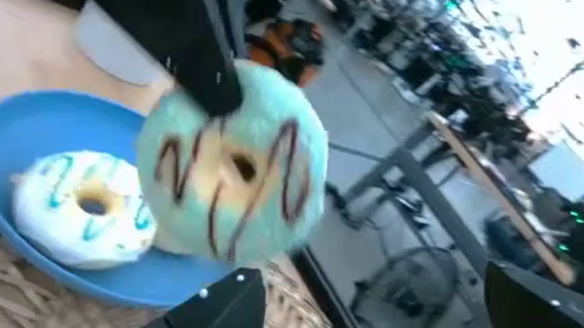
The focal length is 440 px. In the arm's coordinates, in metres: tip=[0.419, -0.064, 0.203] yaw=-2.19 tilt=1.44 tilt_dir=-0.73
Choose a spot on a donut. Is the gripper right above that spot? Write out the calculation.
Donut: at (84, 220)
Where the gripper would land: below the image
Offset right in the image ≈ -0.075 m
Offset up in the image ≈ 0.133 m
Image right, in the arm's axes = (cos(yaw), sin(yaw)) = (cos(-2.19), sin(-2.19)) = (-0.580, -0.814)
Image up, in the arm's axes = (-sin(yaw), cos(yaw)) = (0.814, -0.580)
Move = offset right × image right + offset up × image up = -0.075 × (-0.580, -0.814) + 0.133 × (0.814, -0.580) = (0.152, -0.016) m
Target = tip + move = (0.419, -0.064) + (0.152, -0.016) = (0.571, -0.080) m
Length of the move = √(0.152² + (-0.016)²) = 0.153 m
Lined up (within 0.02 m)? 0.153 ≥ 0.02, so no
